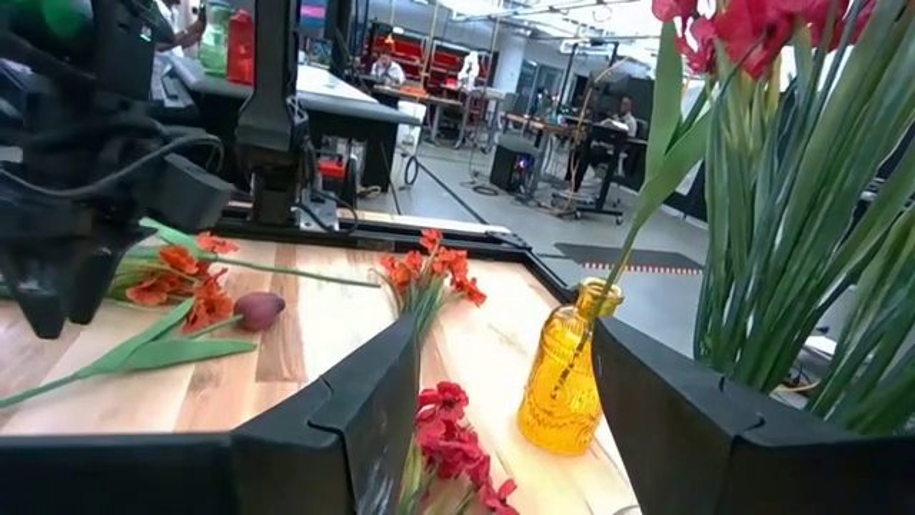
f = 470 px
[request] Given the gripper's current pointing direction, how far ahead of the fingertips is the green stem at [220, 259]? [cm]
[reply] 32.8 cm.
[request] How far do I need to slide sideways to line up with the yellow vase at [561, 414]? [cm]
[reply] Right by 6.0 cm.
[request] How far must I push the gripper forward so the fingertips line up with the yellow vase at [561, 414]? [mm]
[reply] 188 mm.
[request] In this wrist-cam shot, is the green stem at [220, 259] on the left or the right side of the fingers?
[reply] Left.
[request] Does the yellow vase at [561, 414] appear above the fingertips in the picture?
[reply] No.
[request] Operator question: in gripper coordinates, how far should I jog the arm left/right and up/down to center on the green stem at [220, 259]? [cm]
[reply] Left by 25.1 cm, down by 10.1 cm.
